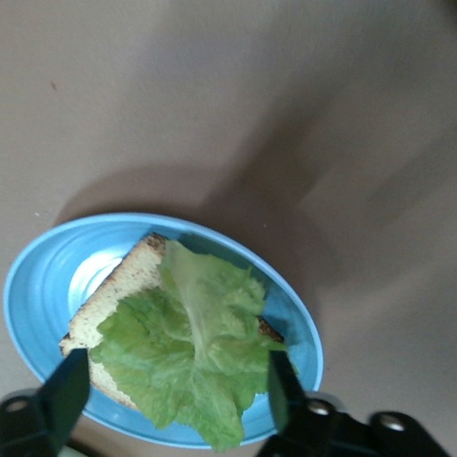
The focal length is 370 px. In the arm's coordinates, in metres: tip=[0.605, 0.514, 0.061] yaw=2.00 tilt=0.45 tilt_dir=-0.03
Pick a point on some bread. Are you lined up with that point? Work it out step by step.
Bread: at (123, 290)
Where the gripper would land: (194, 323)
Error right in the image ≈ -0.048 m
Error up in the image ≈ -0.004 m
Image right, in the arm's axes = (cos(yaw), sin(yaw)) = (cos(2.00), sin(2.00)) = (-0.416, 0.909)
Image up, in the arm's axes = (-sin(yaw), cos(yaw)) = (-0.909, -0.416)
Move = error right × image right + error up × image up = -0.048 × (-0.416, 0.909) + (-0.004) × (-0.909, -0.416) = (0.024, -0.042) m
Target = tip + move = (0.605, 0.514) + (0.024, -0.042) = (0.629, 0.472) m
Distance to move = √(0.024² + (-0.042)²) = 0.048 m
Lined up (within 0.02 m)? 0.048 ≥ 0.02, so no
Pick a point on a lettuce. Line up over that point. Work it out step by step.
Lettuce: at (195, 344)
Where the gripper would land: (194, 323)
Error right in the image ≈ 0.000 m
Error up in the image ≈ -0.017 m
Image right, in the arm's axes = (cos(yaw), sin(yaw)) = (cos(2.00), sin(2.00)) = (-0.416, 0.909)
Image up, in the arm's axes = (-sin(yaw), cos(yaw)) = (-0.909, -0.416)
Move = error right × image right + error up × image up = 0.000 × (-0.416, 0.909) + (-0.017) × (-0.909, -0.416) = (0.015, 0.007) m
Target = tip + move = (0.605, 0.514) + (0.015, 0.007) = (0.620, 0.521) m
Distance to move = √(0.015² + 0.007²) = 0.017 m
Lined up before moving (within 0.02 m)? 0.017 < 0.02, so yes
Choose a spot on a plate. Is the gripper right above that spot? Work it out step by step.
Plate: at (33, 287)
Where the gripper would land: (194, 323)
Error right in the image ≈ -0.108 m
Error up in the image ≈ -0.011 m (as if seen from straight overhead; perspective puts the point's pixel above the landing spot)
Image right, in the arm's axes = (cos(yaw), sin(yaw)) = (cos(2.00), sin(2.00)) = (-0.416, 0.909)
Image up, in the arm's axes = (-sin(yaw), cos(yaw)) = (-0.909, -0.416)
Move = error right × image right + error up × image up = -0.108 × (-0.416, 0.909) + (-0.011) × (-0.909, -0.416) = (0.055, -0.094) m
Target = tip + move = (0.605, 0.514) + (0.055, -0.094) = (0.660, 0.420) m
Distance to move = √(0.055² + (-0.094)²) = 0.109 m
Lined up (within 0.02 m)? 0.109 ≥ 0.02, so no
